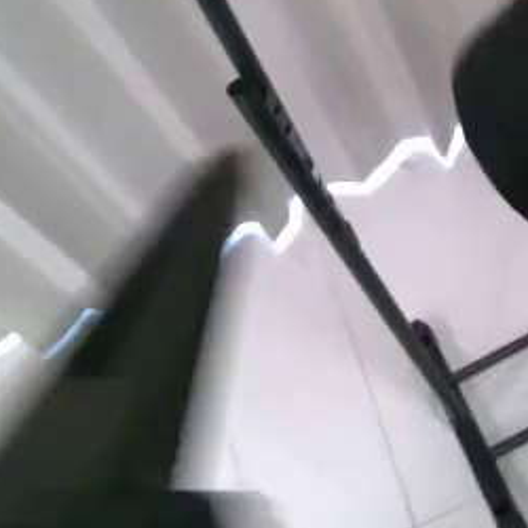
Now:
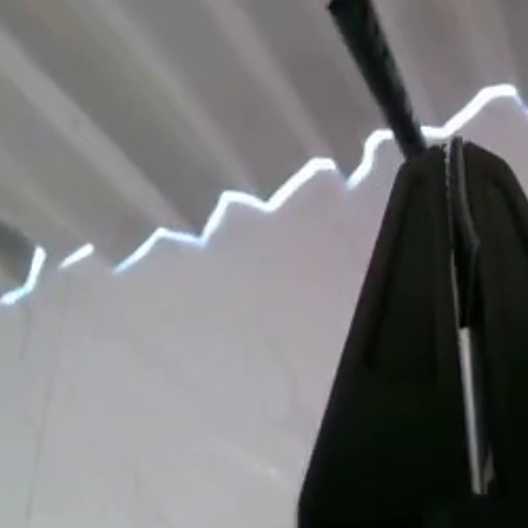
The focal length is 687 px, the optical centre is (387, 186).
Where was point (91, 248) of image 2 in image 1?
[17, 337]
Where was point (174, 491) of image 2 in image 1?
out of view
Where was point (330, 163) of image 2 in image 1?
[256, 228]
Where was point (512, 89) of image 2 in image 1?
[428, 141]
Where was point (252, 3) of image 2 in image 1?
[165, 79]
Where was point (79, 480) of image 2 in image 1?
out of view
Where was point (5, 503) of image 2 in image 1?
out of view
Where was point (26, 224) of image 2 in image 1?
out of view
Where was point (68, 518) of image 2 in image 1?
out of view
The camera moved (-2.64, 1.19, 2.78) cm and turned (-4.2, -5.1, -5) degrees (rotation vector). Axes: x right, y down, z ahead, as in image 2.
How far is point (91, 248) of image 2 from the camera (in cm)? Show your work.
In image 1: (17, 337)
Lens distortion: small
With the camera's turn undone = (17, 337) rotated by (4.2, 5.1, 5) degrees = (87, 251)
Parallax in x = 87 − 91 = -4 px, too small to triangulate
Depth by eye ≈ 149.0 cm
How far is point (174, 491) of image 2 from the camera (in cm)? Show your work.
In image 1: out of view, so can't triangulate
Depth by eye ≈ 114.5 cm
